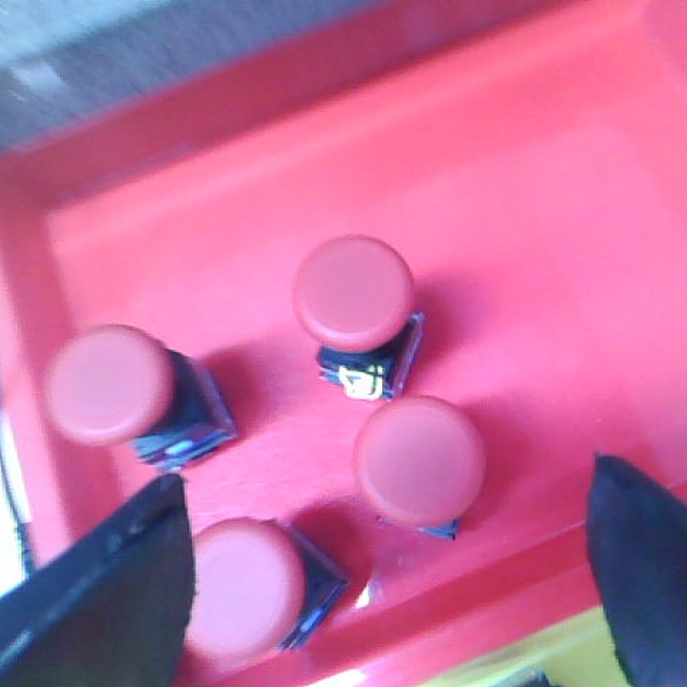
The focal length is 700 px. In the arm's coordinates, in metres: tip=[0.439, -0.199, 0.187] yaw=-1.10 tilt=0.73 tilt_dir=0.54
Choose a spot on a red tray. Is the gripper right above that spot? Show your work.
Red tray: pixel (604, 182)
Where the gripper would land: (427, 566)
Error right in the image ≈ 0.082 m
Error up in the image ≈ 0.153 m
Image right, in the arm's axes = (cos(yaw), sin(yaw)) = (cos(-1.10), sin(-1.10)) = (0.454, -0.891)
Image up, in the arm's axes = (-sin(yaw), cos(yaw)) = (0.891, 0.454)
Move = error right × image right + error up × image up = 0.082 × (0.454, -0.891) + 0.153 × (0.891, 0.454) = (0.174, -0.004) m
New position = tip + move = (0.439, -0.199) + (0.174, -0.004) = (0.613, -0.203) m
Distance to move = √(0.174² + (-0.004)²) = 0.174 m
Lined up (within 0.02 m)? 0.174 ≥ 0.02, so no
